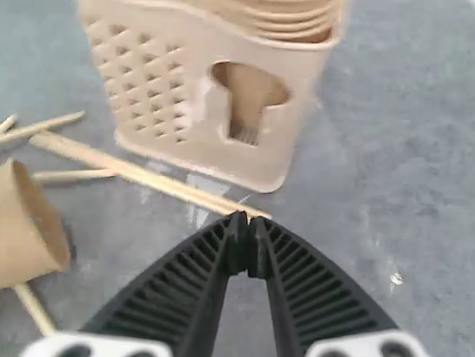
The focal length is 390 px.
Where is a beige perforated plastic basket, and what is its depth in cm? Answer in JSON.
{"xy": [208, 97], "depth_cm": 25.3}
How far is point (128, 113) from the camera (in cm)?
29.0
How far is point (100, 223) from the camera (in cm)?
28.4
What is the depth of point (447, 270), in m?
0.295
